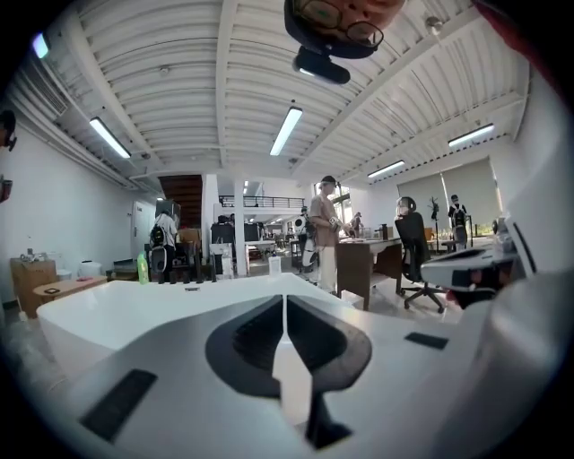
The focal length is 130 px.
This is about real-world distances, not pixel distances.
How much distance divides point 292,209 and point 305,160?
9.417 ft

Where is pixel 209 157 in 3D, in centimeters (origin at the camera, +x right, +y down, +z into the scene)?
(-183.7, -173.7, 278.6)

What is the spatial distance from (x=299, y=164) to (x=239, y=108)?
1957 millimetres

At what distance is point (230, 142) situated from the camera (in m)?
2.41

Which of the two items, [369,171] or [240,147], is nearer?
[240,147]

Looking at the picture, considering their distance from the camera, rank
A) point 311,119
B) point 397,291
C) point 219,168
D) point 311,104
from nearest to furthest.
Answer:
point 397,291
point 311,104
point 311,119
point 219,168

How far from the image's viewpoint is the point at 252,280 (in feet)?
3.06

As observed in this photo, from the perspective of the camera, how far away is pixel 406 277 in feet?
3.76

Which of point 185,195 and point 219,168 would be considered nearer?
point 219,168

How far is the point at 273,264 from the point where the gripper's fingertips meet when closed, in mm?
909

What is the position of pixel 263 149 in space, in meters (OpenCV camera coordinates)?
(-0.498, -1.786, 2.738)

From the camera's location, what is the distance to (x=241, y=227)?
320.1 centimetres

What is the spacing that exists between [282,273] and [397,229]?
1376 millimetres

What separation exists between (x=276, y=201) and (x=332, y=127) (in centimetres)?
385.0

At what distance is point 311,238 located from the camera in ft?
5.78

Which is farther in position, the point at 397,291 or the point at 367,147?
the point at 367,147

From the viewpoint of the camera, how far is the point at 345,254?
1.41 metres

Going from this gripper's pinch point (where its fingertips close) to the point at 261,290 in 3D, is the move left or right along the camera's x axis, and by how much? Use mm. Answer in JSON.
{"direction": "left", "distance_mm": 167}

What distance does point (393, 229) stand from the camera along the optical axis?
409.6 centimetres

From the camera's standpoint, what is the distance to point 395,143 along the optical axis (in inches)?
92.26

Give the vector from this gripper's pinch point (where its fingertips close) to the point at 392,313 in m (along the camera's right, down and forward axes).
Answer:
(1.064, 0.795, 0.904)

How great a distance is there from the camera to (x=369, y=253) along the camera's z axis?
1144 millimetres

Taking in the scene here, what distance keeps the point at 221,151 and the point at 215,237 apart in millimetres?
1960

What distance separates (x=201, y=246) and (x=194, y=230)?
0.43 meters

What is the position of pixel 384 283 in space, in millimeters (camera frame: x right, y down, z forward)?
(1564, 869, 1777)

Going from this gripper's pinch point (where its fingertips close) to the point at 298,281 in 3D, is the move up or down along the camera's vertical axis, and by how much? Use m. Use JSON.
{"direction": "down", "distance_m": 0.295}

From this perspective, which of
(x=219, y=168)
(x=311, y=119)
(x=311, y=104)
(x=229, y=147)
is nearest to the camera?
(x=311, y=104)
